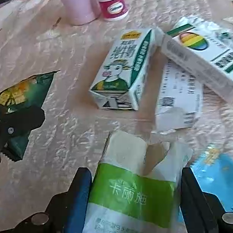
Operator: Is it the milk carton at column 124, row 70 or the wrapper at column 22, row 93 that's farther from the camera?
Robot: the milk carton
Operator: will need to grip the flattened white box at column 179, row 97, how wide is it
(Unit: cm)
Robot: approx. 4.5 cm
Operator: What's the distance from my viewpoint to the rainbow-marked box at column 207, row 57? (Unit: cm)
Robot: approx. 22.2 cm
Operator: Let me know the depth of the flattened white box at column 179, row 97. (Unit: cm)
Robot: approx. 23.0 cm
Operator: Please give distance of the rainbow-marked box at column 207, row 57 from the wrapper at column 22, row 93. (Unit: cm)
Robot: approx. 17.8 cm
